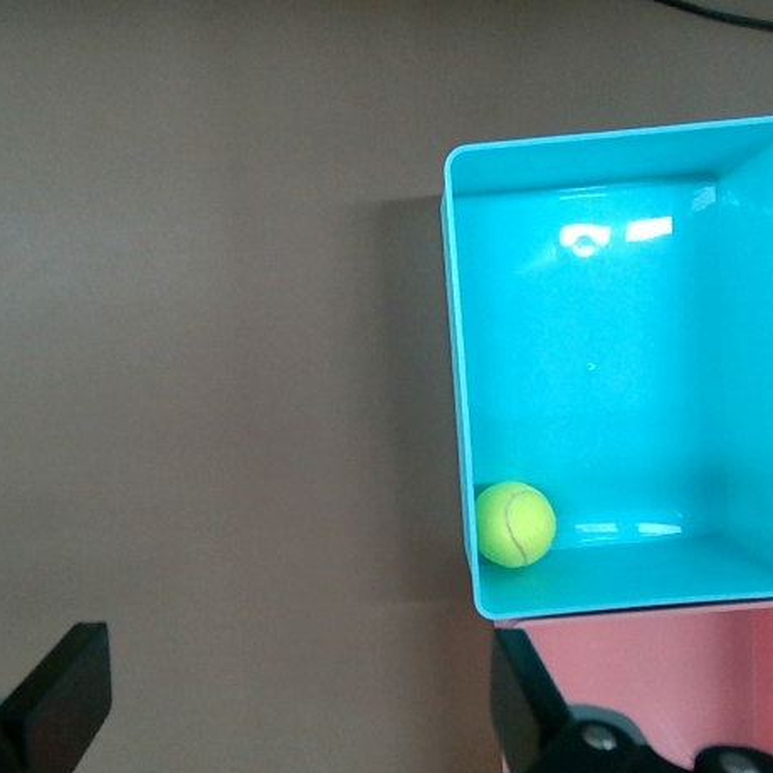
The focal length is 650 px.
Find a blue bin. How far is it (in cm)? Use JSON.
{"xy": [634, 273], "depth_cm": 52.1}
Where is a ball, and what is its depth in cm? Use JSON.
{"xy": [515, 513], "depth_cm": 48.7}
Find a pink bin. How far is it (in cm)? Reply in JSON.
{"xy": [753, 673], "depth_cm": 55.3}
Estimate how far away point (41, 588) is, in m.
0.560
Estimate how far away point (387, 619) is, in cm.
55.8
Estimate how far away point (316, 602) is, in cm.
55.8
